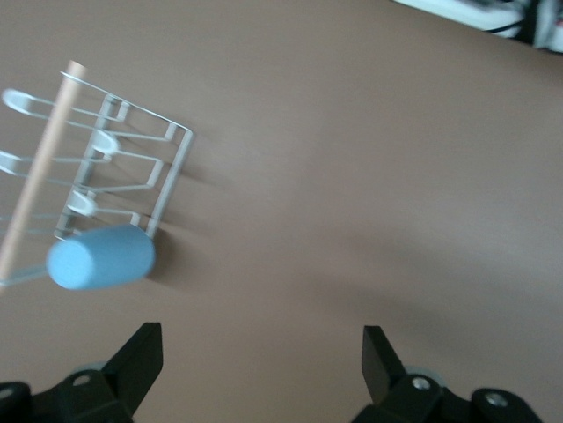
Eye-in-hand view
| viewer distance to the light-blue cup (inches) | 14.7 |
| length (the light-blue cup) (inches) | 4.9 |
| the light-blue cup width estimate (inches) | 2.6 |
